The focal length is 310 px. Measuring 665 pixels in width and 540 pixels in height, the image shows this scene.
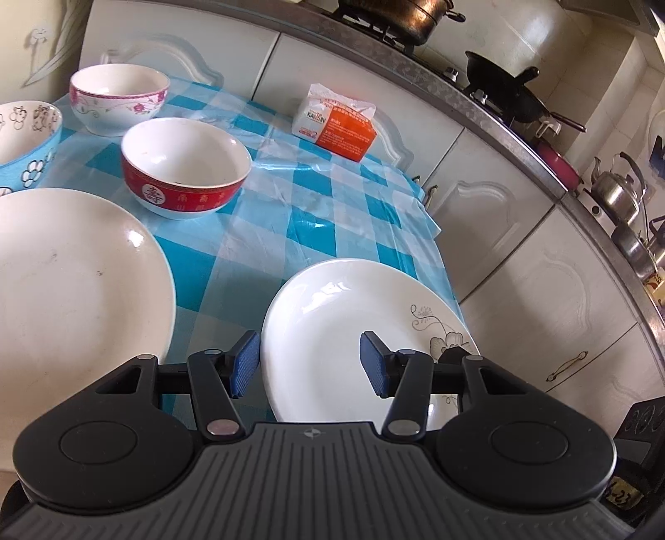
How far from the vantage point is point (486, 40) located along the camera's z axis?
75.6 centimetres

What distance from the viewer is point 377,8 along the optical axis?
0.483 meters

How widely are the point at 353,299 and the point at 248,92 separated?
443 millimetres

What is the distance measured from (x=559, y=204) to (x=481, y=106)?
0.407 meters

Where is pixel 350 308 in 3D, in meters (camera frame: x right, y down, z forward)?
(0.024, 0.031, 0.216)

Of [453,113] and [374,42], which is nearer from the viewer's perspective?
[374,42]

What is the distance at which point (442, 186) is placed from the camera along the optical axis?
63.3 centimetres

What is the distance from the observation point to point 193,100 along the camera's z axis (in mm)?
404

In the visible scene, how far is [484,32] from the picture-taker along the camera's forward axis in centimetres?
73.4

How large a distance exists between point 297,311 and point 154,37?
1.786 feet

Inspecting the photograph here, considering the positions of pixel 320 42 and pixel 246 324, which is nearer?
pixel 246 324

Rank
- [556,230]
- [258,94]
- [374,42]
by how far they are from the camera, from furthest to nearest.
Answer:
[556,230]
[258,94]
[374,42]

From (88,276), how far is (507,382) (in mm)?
200

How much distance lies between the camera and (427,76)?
0.440m

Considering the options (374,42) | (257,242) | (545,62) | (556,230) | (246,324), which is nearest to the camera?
(246,324)

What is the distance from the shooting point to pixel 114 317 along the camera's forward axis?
5.23 inches

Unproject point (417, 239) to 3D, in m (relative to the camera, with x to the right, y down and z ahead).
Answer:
(0.139, -0.032, 0.410)

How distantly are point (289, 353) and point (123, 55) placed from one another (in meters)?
0.595

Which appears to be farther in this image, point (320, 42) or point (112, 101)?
point (320, 42)

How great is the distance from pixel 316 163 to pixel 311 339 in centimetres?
29.4

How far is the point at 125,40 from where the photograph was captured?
0.368 metres

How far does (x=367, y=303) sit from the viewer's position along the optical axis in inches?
8.83

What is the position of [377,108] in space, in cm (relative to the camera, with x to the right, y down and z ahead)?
(11.1, -28.4, 51.0)
